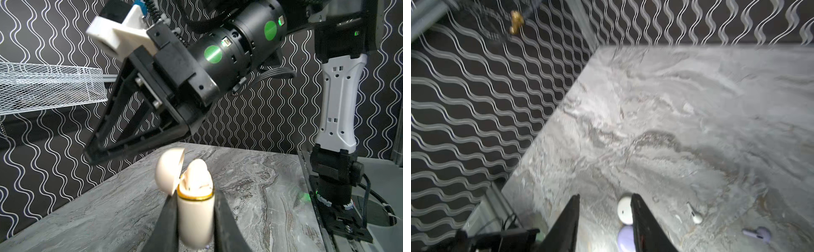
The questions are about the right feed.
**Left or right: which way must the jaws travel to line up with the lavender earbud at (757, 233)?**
The side of the gripper that the lavender earbud at (757, 233) is on is the right.

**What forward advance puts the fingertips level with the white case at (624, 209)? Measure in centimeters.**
In the pointing direction, the distance still to close between the jaws and the white case at (624, 209) is 13.2 centimetres.

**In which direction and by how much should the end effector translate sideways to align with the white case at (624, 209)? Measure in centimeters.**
Measured left/right from the fingertips, the white case at (624, 209) sits 4.5 centimetres to the right.

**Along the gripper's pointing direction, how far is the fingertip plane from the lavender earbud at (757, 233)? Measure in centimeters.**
The along-axis distance from the fingertips to the lavender earbud at (757, 233) works out to 6.6 centimetres.

